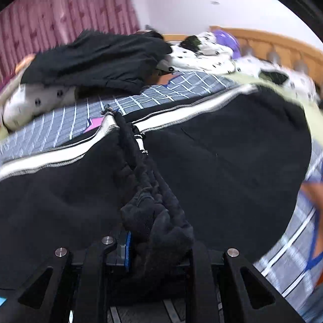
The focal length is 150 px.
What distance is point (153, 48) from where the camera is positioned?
0.427m

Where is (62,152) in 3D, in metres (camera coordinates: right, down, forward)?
(-0.149, -0.017, 0.198)

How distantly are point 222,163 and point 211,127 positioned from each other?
0.254 feet

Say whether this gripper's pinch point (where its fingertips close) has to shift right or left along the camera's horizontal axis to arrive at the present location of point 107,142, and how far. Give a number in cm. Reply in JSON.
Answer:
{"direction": "left", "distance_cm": 4.9}

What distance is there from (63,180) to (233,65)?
105.2 cm

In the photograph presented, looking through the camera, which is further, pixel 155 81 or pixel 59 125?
pixel 155 81

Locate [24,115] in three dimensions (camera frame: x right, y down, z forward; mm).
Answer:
(-532, -198, 406)

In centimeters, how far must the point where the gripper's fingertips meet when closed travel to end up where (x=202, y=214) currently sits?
5.1

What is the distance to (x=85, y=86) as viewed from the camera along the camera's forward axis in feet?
1.247

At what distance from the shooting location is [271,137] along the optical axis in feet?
0.643

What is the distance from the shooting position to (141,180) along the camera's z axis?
13.2 cm

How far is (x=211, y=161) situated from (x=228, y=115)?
0.404 ft

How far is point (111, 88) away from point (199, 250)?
452mm

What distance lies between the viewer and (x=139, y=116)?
0.268 meters

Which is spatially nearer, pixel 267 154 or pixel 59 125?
pixel 267 154

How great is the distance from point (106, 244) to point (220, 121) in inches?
9.45

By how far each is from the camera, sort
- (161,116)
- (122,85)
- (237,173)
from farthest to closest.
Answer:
(122,85), (161,116), (237,173)

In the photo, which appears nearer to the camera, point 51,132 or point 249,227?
point 249,227

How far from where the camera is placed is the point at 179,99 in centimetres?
36.5

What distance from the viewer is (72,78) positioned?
1.198 ft

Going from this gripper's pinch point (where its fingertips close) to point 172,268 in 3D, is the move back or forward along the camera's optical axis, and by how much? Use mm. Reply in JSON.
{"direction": "back", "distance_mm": 59}

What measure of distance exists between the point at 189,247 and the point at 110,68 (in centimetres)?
48.7

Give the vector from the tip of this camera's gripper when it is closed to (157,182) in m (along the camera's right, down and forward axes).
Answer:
(0.009, -0.026, 0.005)

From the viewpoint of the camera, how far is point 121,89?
0.402 metres

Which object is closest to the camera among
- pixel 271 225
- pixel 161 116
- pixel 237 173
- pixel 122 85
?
pixel 271 225

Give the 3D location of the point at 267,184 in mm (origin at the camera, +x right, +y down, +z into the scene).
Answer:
(124, 23, 144)

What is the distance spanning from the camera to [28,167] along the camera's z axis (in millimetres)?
169
